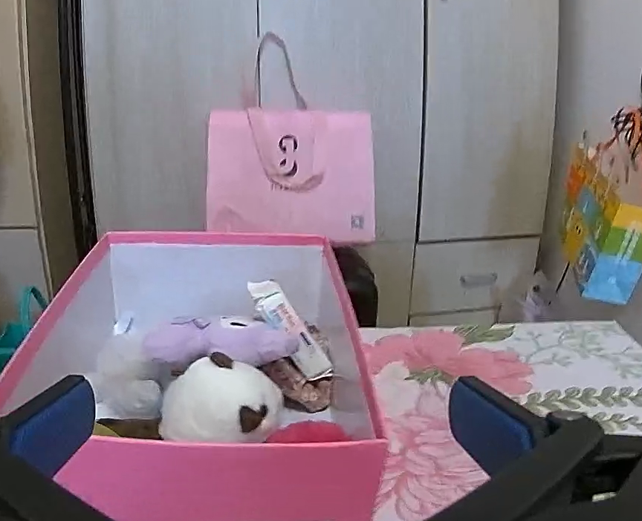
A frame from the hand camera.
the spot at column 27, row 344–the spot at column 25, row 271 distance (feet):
3.5
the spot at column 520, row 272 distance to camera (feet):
4.5
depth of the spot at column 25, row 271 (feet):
4.0
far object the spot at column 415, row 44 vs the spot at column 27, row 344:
spot at column 415, row 44
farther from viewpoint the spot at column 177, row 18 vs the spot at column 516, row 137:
spot at column 516, row 137
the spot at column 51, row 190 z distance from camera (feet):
4.0
